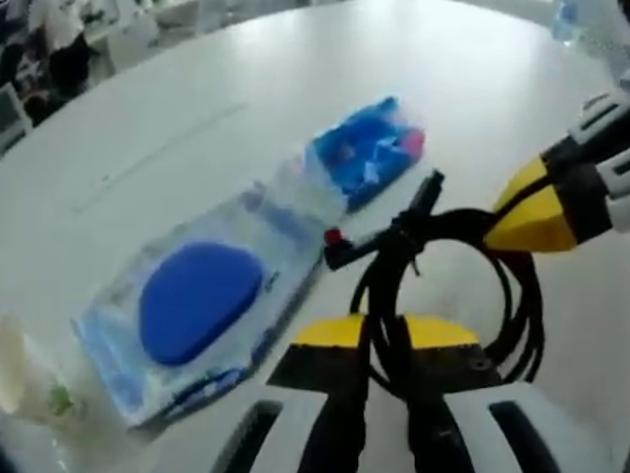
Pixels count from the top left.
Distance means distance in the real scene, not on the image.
Between pixel (218, 6) and pixel (449, 201), the distance is 104.1in.
Between pixel (589, 6) and pixel (426, 54), the distance is 65.5in.
Between pixel (149, 296) and pixel (407, 278), the distance is 7.7in.
How much farther pixel (589, 6) is than pixel (407, 278) from the camera: 22.6in.
The camera depth at pixel (149, 296) is 8.0in.
Looking through the camera, pixel (449, 201) is about 9.9in away.
The distance from the camera to pixel (596, 242) is 7.6in.
Measured from the camera, the closer of pixel (218, 6) and pixel (426, 54) is pixel (426, 54).
